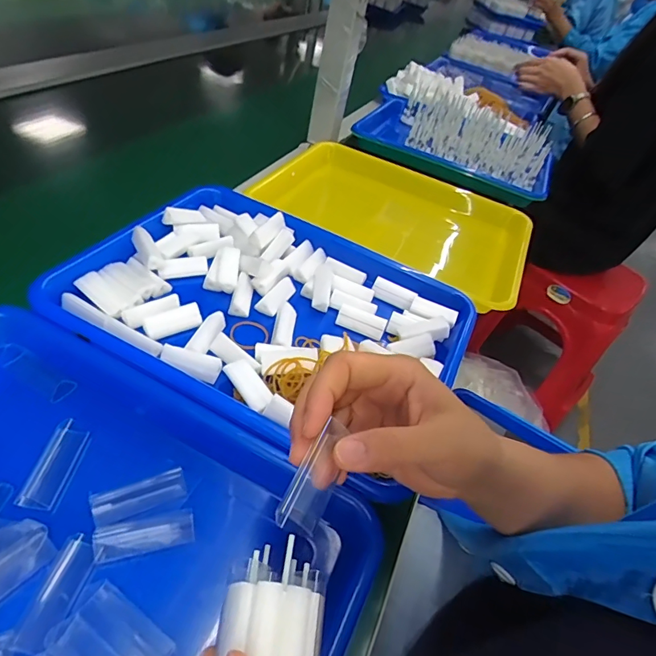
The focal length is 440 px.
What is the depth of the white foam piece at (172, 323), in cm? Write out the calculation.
Edge pixels: (144, 331), (200, 313)
Real size ≈ 5.0 cm
Apparent size = sqrt((200 - 144)^2 + (331 - 313)^2) = 59 px
Depth = focal length * real size / apparent size = 440 * 5.0 / 59 = 37.3 cm
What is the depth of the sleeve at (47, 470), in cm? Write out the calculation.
Edge pixels: (72, 419), (20, 507)
Real size ≈ 6.5 cm
Apparent size = sqrt((72 - 20)^2 + (507 - 419)^2) = 102 px
Depth = focal length * real size / apparent size = 440 * 6.5 / 102 = 28.0 cm
